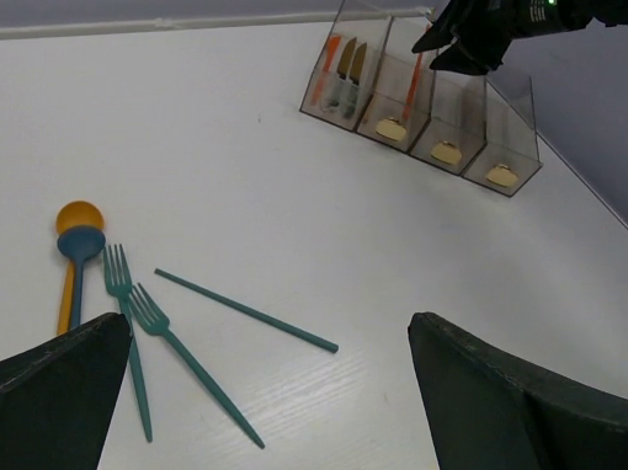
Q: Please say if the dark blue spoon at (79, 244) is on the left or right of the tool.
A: Left.
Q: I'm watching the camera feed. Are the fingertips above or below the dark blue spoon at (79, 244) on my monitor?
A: Below.
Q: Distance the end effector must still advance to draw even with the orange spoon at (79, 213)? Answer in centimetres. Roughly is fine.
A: 24cm.
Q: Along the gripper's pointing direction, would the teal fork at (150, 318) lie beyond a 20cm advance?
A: Nope.
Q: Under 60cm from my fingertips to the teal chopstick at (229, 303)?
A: Yep.
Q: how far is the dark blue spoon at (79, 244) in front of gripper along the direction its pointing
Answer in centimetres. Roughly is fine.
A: 21cm.
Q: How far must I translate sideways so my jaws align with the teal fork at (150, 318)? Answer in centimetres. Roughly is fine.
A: Left by 11cm.
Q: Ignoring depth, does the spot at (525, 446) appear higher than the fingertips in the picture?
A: Nope.
